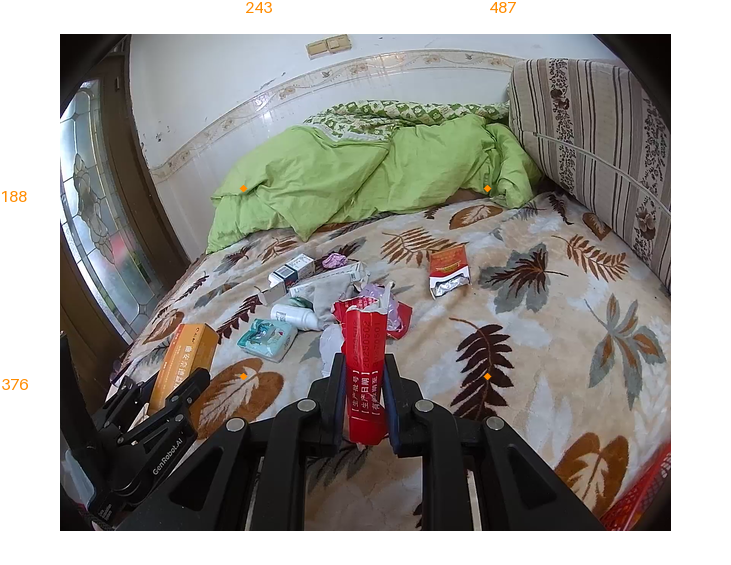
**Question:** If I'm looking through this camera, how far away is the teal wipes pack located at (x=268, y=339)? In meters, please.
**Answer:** 0.269 meters, roughly.

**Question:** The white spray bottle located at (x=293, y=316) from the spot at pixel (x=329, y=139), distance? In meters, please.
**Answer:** About 0.562 meters.

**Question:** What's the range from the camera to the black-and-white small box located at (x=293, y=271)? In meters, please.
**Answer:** About 0.379 meters from the camera.

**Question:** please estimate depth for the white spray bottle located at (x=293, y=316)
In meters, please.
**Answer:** Maybe 0.295 meters.

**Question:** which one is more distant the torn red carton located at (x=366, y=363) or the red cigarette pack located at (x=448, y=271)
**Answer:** I'd go with the red cigarette pack.

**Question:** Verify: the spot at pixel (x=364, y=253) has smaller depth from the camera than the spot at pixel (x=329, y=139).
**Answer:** yep

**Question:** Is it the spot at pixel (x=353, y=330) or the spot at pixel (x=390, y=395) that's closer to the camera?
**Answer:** The spot at pixel (x=390, y=395) is in front.

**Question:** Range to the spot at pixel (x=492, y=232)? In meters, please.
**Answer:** Its depth is about 0.341 meters.

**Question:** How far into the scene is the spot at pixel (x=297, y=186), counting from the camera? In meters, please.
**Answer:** Approximately 0.545 meters.

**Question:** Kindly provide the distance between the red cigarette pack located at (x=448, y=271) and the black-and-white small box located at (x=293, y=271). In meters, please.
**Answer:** Looks like 0.244 meters.

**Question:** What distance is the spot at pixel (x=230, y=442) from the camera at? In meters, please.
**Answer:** Roughly 0.052 meters.

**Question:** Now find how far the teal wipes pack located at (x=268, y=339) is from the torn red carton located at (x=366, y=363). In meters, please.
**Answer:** About 0.205 meters, straight-line.

